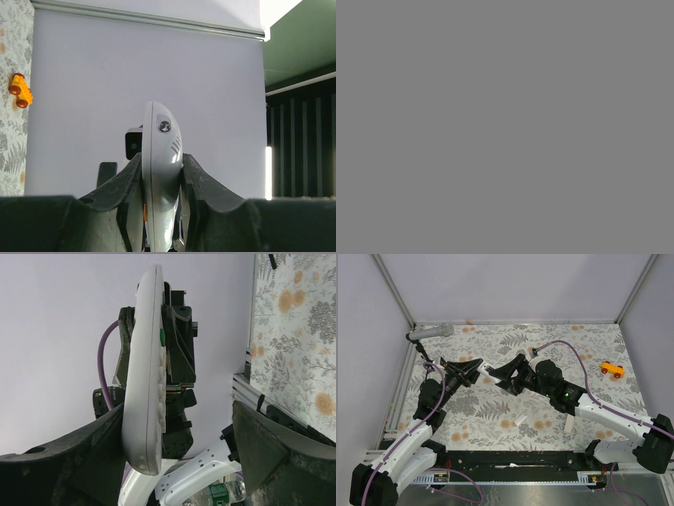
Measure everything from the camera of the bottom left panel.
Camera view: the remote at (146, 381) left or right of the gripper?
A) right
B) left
B
